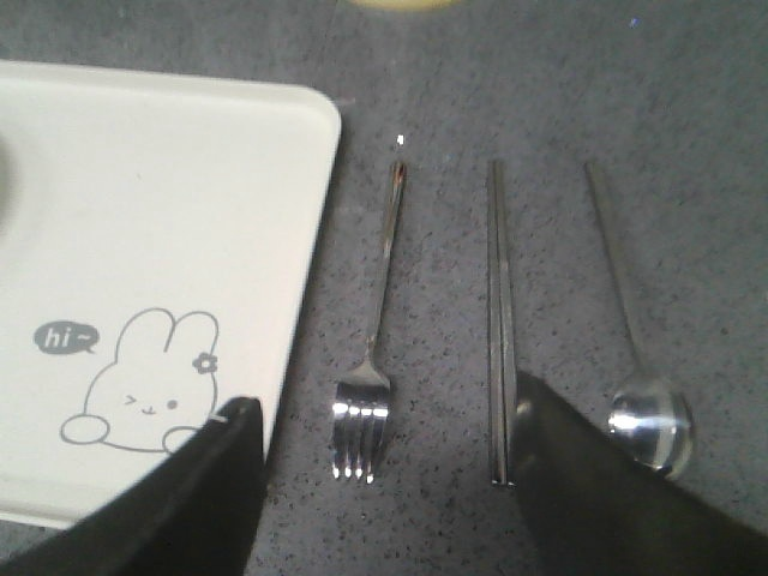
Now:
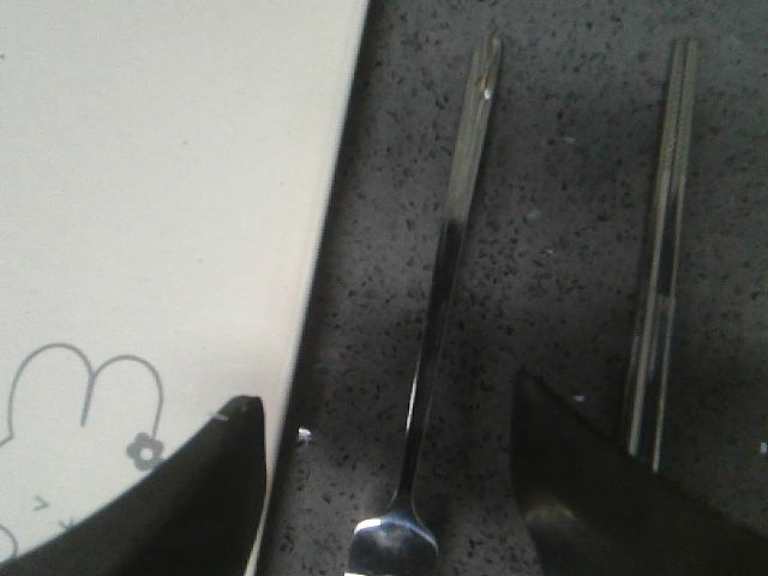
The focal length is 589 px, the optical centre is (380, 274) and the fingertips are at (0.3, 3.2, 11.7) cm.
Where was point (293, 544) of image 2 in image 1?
[298, 413]
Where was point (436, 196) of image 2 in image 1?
[377, 228]
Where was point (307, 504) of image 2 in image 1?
[307, 388]
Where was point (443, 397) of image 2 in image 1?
[388, 323]
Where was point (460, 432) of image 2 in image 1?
[400, 341]
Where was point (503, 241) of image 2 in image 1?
[415, 246]
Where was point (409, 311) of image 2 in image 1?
[366, 281]
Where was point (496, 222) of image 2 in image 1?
[410, 238]
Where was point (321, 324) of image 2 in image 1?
[314, 291]
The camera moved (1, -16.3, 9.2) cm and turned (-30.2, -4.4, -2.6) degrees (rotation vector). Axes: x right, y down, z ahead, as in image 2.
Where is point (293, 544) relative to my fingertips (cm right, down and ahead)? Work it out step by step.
Same point in image 1: (298, 413)
Lens distortion: small
Without the rotation = (298, 413) rotated by (30.2, 4.4, 2.6) degrees = (345, 92)
Shift in y = 92 − 544 = -452 px
Pixels from centre = 92 − 274 = -182 px
Depth = (focal length × move down − pixels from centre × move ahead) ÷ shift = (589 × (-16.3) − (-182) × 9.2) ÷ (-452) = (-9600.7 − (-1674.4)) ÷ (-452) = -7926.3 ÷ (-452) = 17.5 cm
Right of the camera = (x − centre x) × depth ÷ focal length = (293 − 380) × 17.5 ÷ 589 = -2.6 cm
Down from the camera = (y − centre y) × depth ÷ focal length = (544 − 274) × 17.5 ÷ 589 = 8.0 cm
Offset = (right, down, depth) − fingertips = (-2.6, 8.0, 17.5) − (0.3, 3.2, 11.7) = (-2.9, 4.8, 5.8) cm
Would the fingertips close on that exact spot? no
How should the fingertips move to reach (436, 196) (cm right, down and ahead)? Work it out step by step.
Same point in image 1: (377, 228)
Lens distortion: small
Without the rotation = (377, 228) rotated by (30.2, 4.4, 2.6) degrees = (438, -133)
Shift in y = -133 − 196 = -329 px
Pixels from centre = -133 − 274 = -407 px
Depth = (focal length × move down − pixels from centre × move ahead) ÷ shift = (589 × (-16.3) − (-407) × 9.2) ÷ (-329) = (-9600.7 − (-3744.4)) ÷ (-329) = -5856.3 ÷ (-329) = 17.8 cm
Right of the camera = (x − centre x) × depth ÷ focal length = (436 − 380) × 17.8 ÷ 589 = 1.7 cm
Down from the camera = (y − centre y) × depth ÷ focal length = (196 − 274) × 17.8 ÷ 589 = -2.4 cm
Offset = (right, down, depth) − fingertips = (1.7, -2.4, 17.8) − (0.3, 3.2, 11.7) = (1.4, -5.6, 6.1) cm
Would the fingertips close on that exact spot? no
